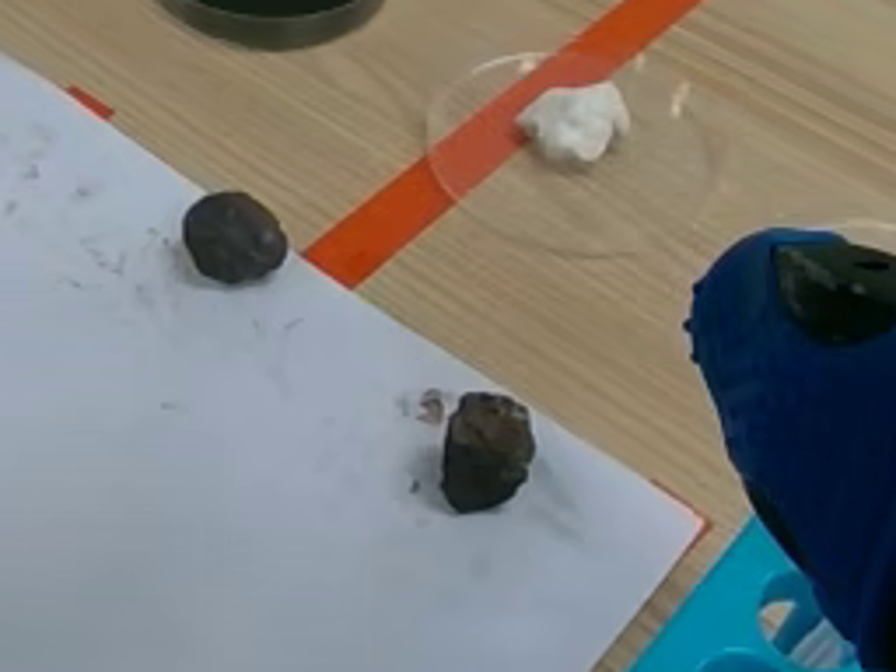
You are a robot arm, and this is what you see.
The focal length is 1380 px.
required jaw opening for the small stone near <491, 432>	2 cm
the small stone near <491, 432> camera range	33 cm
